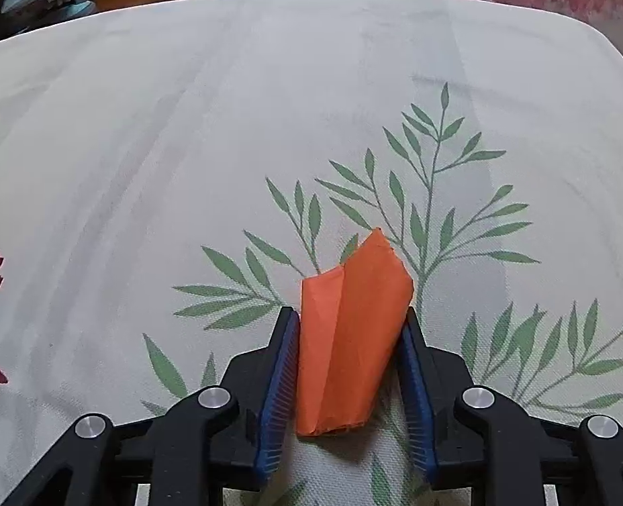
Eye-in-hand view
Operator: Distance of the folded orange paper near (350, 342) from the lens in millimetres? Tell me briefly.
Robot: It's roughly 109 millimeters from the lens.
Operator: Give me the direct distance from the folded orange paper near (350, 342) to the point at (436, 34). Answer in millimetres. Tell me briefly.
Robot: Approximately 226 millimeters.
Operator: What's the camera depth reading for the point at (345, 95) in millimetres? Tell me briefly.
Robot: Roughly 203 millimeters.
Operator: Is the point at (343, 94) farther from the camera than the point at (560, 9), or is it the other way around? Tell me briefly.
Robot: The point at (560, 9) sits farther back.
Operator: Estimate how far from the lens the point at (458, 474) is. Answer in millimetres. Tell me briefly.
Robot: Its depth is about 65 millimeters.
